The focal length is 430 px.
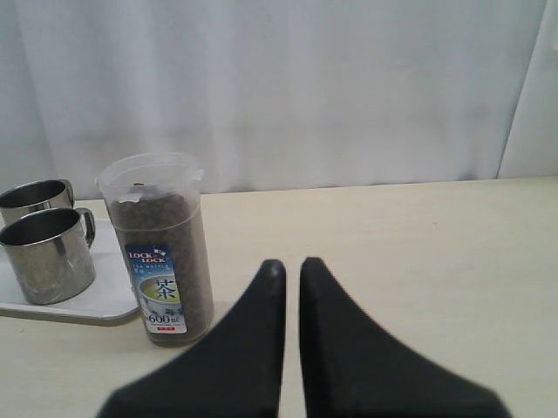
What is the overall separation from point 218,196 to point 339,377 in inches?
27.01

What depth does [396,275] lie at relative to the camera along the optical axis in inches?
19.61

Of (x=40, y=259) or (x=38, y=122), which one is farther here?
(x=38, y=122)

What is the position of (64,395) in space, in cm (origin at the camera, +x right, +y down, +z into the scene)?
(-18.4, 17.6, 37.3)

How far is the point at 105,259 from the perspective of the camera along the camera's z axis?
562 mm

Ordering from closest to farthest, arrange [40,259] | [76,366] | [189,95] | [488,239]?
[76,366] < [40,259] < [488,239] < [189,95]

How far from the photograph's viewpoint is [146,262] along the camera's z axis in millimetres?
367

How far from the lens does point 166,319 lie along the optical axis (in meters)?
0.40

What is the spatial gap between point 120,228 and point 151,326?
0.354 feet

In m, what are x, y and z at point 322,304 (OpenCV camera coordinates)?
(0.009, 0.023, 0.089)

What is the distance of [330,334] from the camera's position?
76 mm

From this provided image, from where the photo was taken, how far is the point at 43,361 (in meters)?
0.41

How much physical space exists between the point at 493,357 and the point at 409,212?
0.28 meters

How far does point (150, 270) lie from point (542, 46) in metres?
0.62

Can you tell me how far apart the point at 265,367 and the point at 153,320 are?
36.6 cm

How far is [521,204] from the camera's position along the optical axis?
2.101ft

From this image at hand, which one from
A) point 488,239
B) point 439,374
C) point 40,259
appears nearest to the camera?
point 439,374

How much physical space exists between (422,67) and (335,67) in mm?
129

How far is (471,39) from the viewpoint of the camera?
623mm

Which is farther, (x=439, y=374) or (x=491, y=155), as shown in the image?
(x=491, y=155)

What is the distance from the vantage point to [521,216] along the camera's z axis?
1.993 ft

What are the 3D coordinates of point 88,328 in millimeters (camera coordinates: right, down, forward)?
(-197, 142, 450)

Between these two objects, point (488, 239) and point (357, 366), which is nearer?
point (357, 366)
